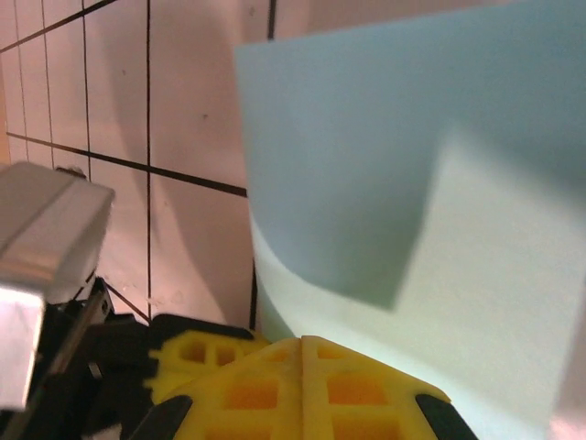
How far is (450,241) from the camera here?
9.9cm

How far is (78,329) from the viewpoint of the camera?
5.15 inches

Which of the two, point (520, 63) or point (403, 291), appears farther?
point (403, 291)

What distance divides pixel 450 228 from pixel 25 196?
10.4 centimetres

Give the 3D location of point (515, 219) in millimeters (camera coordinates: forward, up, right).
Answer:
(88, 1, 55)

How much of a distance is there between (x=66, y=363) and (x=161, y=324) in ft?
0.10

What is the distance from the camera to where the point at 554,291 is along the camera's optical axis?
0.277ft

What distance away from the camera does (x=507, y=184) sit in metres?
0.09

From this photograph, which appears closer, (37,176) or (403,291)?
(37,176)

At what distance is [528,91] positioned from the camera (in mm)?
83

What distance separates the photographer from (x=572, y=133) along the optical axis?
7.9 centimetres

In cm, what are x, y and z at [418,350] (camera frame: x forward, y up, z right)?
(11.0, -3.9, 3.8)

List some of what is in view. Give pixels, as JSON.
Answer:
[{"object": "sheet", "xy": [439, 183]}]

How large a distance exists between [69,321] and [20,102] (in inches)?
15.81

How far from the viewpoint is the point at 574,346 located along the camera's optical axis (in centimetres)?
8.3

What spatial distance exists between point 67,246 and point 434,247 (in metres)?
0.09

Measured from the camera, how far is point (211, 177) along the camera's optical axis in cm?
17.3

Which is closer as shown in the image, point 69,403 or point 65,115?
point 69,403
